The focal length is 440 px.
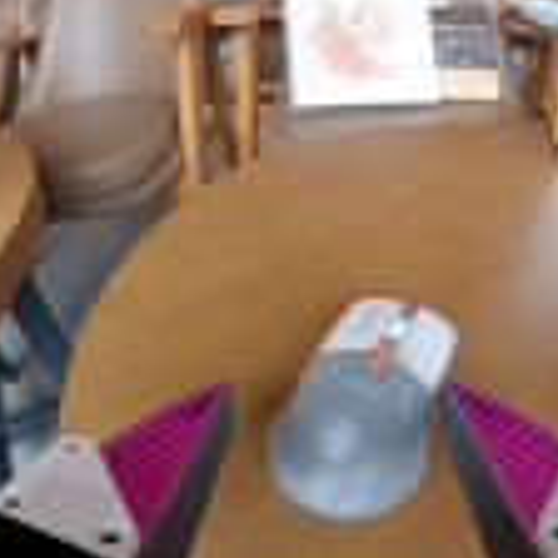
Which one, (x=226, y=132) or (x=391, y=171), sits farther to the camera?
(x=226, y=132)

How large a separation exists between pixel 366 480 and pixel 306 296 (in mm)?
138

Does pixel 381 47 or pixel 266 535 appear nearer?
pixel 266 535

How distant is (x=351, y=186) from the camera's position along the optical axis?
36.9 cm

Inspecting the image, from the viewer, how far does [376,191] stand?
36.1cm

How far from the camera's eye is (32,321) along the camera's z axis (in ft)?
1.74

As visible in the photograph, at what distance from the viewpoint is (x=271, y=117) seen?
2.382 feet

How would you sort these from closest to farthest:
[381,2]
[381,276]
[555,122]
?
[381,276], [555,122], [381,2]

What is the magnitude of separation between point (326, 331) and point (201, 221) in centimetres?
14.6

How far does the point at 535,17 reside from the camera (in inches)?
21.78

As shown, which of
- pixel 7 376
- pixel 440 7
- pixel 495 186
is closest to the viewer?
pixel 495 186

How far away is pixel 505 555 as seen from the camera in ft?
0.24

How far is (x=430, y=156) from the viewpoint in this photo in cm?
40.5

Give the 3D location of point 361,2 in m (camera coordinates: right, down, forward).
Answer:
(0.140, -0.507, 0.679)

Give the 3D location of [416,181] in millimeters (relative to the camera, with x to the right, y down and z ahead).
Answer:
(122, -86, 371)

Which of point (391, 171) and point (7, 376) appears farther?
point (7, 376)

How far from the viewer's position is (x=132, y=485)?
0.311 ft

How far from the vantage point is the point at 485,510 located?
0.303 ft

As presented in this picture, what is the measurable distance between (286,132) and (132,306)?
1.555 ft

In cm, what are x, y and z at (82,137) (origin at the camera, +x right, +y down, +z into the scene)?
(-38.0, -25.1, 73.2)

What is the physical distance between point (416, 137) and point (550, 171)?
6.00 inches

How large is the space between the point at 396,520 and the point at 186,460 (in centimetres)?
11.2

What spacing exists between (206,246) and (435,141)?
10.79 inches
